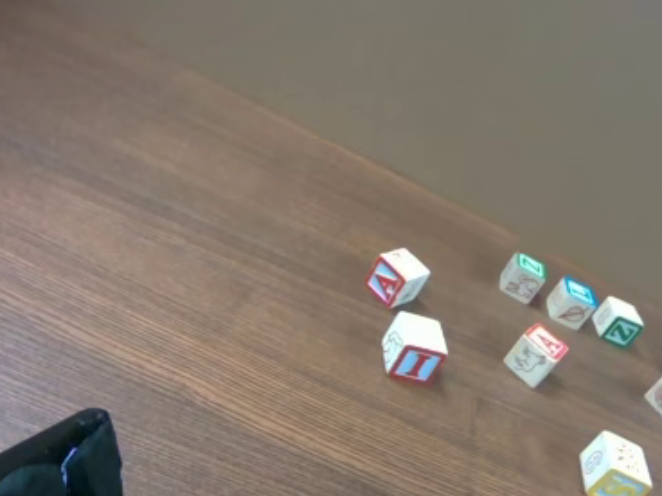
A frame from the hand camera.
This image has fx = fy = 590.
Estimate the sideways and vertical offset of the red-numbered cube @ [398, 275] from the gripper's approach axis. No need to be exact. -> 1cm left; 14cm down.
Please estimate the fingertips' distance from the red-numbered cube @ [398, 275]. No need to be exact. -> 32cm.
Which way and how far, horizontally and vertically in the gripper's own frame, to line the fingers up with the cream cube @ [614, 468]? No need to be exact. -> 12cm right; 20cm down.
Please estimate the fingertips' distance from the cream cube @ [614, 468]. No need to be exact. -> 30cm.
